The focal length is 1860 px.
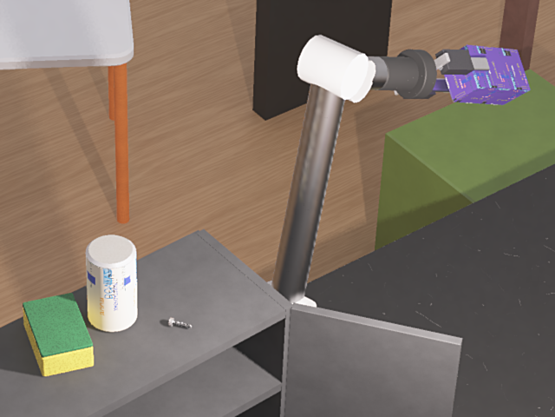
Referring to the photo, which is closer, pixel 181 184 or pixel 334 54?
pixel 334 54

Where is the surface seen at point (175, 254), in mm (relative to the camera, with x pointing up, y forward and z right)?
(-66, 2635, -144)

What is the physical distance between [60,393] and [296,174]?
502 millimetres

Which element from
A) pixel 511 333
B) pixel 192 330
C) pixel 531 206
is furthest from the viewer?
pixel 531 206

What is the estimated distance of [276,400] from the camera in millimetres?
2679

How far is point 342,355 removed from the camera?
2589mm

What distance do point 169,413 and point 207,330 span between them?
15.2 centimetres

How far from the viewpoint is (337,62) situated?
8.461 ft

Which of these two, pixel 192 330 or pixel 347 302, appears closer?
pixel 192 330

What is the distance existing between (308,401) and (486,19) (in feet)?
7.706

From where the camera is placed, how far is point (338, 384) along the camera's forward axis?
262.5 centimetres

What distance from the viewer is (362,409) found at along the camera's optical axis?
264.4 cm

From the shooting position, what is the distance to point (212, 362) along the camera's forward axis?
8.768 ft

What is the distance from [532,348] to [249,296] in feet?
1.920

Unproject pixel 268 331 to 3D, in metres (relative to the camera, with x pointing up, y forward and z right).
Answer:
(-0.172, 2.618, -0.013)

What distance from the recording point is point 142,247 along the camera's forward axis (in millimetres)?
4090

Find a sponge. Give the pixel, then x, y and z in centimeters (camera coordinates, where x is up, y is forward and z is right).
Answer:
(57, 334), at (-16.5, 244.3, -28.8)

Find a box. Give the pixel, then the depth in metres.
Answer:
[491,82], 3.010 metres

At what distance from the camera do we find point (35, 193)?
166.06 inches
